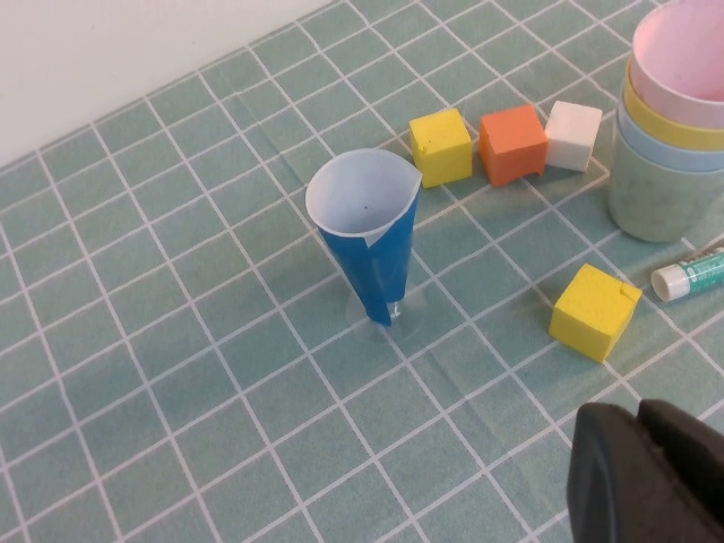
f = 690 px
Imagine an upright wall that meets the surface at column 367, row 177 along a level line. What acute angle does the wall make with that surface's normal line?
around 81°
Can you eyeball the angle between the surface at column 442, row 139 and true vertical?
around 88°
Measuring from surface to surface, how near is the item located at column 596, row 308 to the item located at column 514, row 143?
around 10 cm
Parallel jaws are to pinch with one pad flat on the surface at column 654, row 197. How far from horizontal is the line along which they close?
around 7°
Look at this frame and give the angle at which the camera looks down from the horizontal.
around 57°
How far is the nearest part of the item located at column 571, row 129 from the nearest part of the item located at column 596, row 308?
around 10 cm
